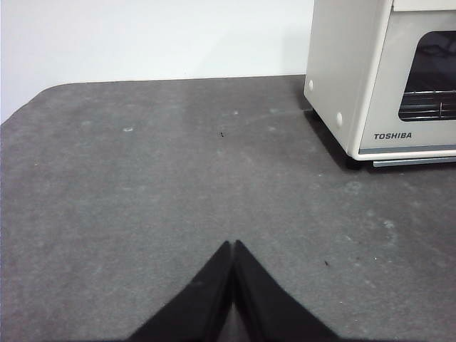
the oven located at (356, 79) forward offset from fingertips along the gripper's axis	23.8 cm
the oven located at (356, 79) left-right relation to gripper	right
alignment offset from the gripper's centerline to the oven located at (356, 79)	right 12.4 cm, up 4.3 cm
